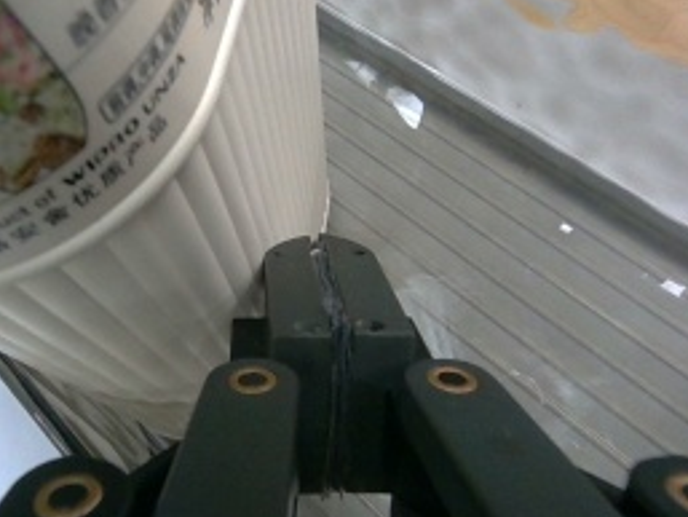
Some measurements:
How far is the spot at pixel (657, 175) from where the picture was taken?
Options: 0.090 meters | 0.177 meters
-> 0.177 meters
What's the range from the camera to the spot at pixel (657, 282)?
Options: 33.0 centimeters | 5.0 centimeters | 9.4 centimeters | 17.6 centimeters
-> 17.6 centimeters
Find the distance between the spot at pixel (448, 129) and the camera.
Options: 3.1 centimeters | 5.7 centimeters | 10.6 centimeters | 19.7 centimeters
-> 19.7 centimeters
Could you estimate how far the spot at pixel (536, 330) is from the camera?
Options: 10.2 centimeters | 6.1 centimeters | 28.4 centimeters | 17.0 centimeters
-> 17.0 centimeters
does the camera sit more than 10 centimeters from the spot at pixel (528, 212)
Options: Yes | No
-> Yes
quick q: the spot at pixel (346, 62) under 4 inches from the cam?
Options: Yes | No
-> No
